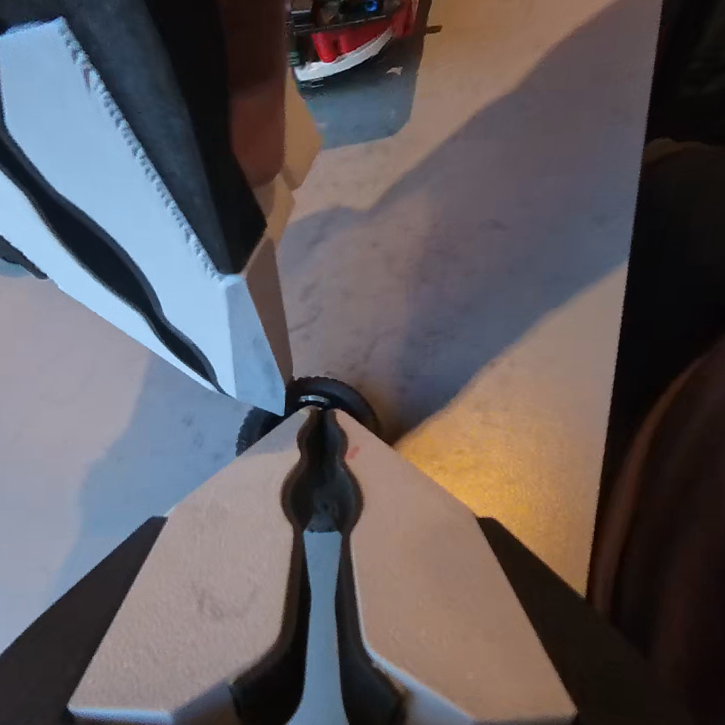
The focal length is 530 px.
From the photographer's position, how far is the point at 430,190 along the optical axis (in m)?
0.224

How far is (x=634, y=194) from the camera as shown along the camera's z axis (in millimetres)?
206

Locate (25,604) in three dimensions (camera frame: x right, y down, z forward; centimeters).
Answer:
(-11.3, 8.1, 15.6)

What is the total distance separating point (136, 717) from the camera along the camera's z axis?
5.4 centimetres

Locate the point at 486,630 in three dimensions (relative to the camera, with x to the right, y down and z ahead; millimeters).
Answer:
(17, 38, 70)

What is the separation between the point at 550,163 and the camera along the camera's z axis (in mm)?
221

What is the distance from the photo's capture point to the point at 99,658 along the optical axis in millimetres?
61

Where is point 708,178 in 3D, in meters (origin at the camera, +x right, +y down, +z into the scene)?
(0.181, -0.088, 0.323)

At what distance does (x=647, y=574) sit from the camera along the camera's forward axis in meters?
0.172

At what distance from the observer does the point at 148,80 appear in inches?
2.84

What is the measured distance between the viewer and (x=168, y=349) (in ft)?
0.432

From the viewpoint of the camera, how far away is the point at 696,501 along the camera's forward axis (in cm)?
17.2
